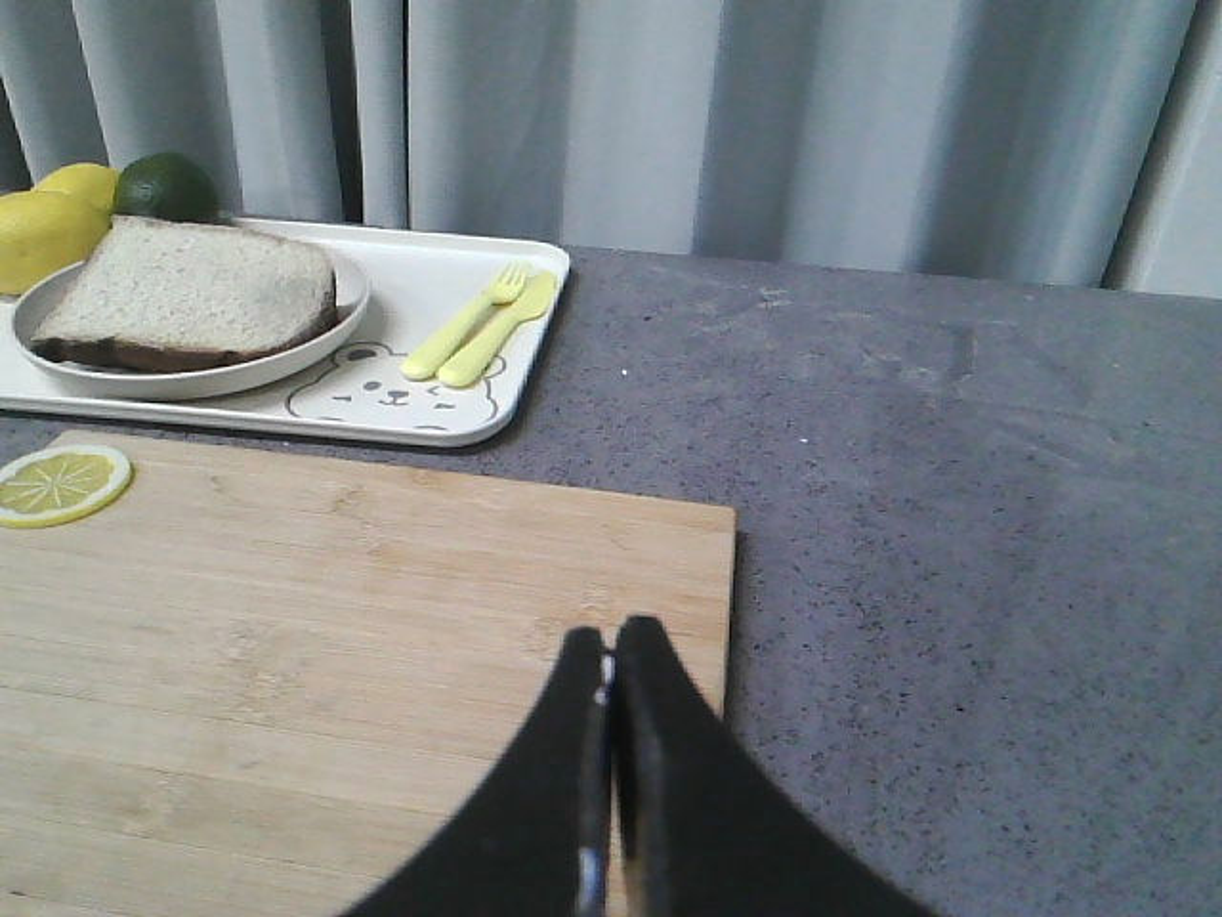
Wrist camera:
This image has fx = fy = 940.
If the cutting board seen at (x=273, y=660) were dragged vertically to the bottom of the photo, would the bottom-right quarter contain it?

no

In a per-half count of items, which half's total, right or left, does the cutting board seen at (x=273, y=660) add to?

left

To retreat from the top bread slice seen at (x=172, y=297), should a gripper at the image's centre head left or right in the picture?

right

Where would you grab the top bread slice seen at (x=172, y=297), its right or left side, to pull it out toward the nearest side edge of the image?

left

